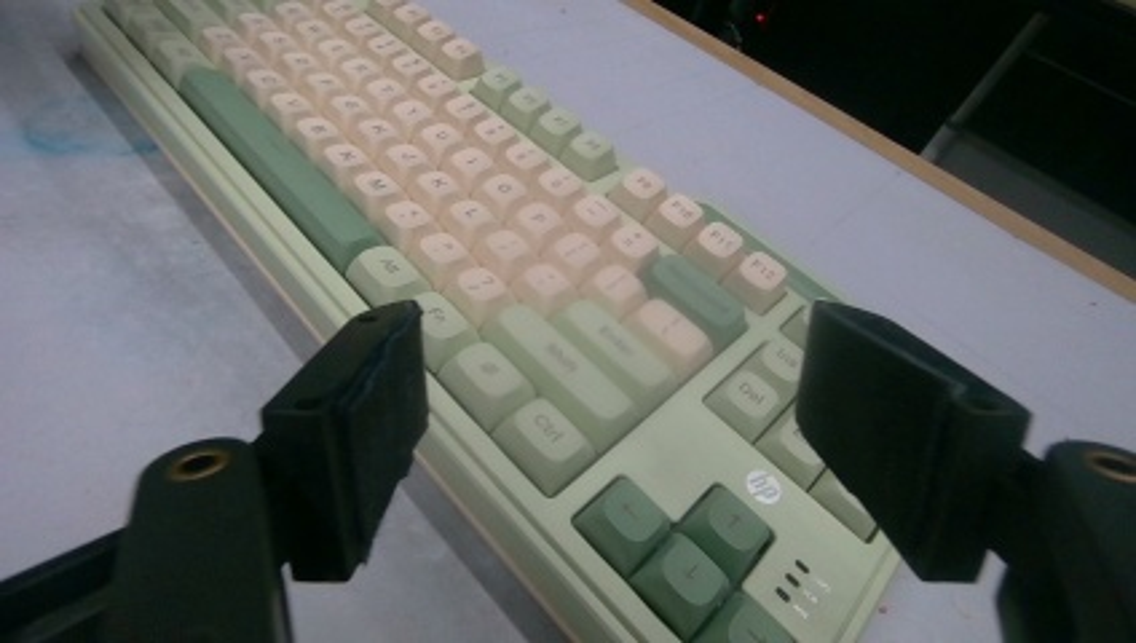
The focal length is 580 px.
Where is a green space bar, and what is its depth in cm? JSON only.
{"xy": [325, 215], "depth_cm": 18.5}
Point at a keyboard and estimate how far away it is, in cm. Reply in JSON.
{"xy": [403, 180], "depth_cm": 20.9}
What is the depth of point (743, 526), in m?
0.145
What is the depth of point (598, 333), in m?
0.176
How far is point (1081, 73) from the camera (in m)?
1.206
